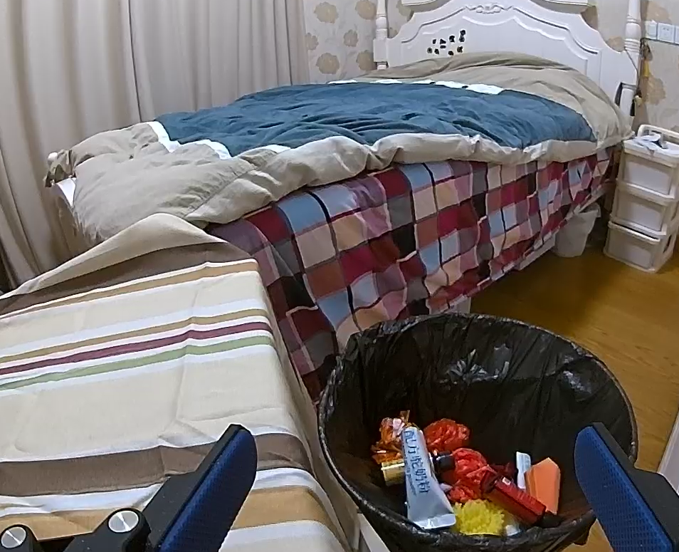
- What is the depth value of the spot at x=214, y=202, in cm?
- It's roughly 57 centimetres from the lens.
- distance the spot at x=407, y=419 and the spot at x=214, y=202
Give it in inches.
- 15 inches or so.
